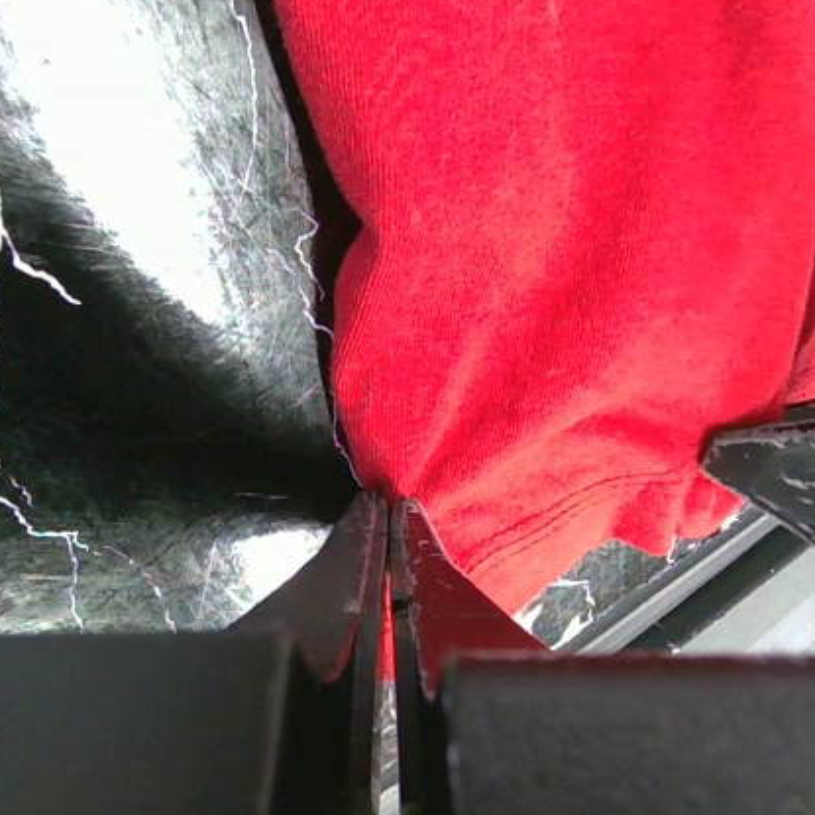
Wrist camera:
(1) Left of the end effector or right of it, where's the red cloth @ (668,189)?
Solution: right
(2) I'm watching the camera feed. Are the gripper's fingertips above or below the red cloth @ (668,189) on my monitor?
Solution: below
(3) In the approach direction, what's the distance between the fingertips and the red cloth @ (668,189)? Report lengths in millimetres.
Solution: 45 mm
